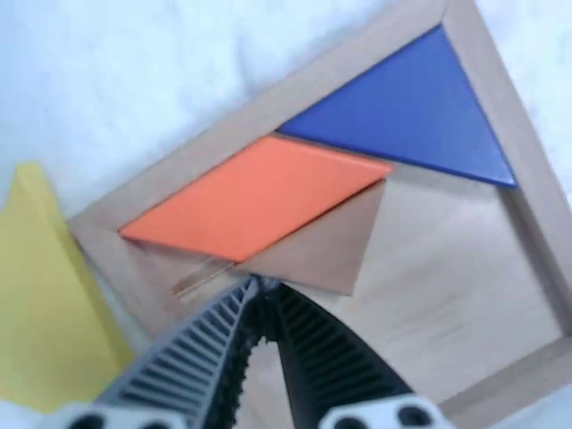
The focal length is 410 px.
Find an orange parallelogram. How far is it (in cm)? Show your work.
Position in the image: (260, 191)
Edges: (230, 158), (279, 240)
Apparent size = sqrt((279 - 230)^2 + (240 - 158)^2) = 96 px
Physical size: about 2.5 cm
Depth = focal length * physical size / apparent size = 410 * 2.5 / 96 = 10.7 cm
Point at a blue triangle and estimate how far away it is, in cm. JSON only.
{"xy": [411, 107], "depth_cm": 9.9}
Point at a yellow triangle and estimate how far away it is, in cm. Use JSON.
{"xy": [40, 296], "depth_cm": 11.4}
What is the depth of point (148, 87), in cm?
10.3
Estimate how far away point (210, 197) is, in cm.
10.5
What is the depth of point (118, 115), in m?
0.104
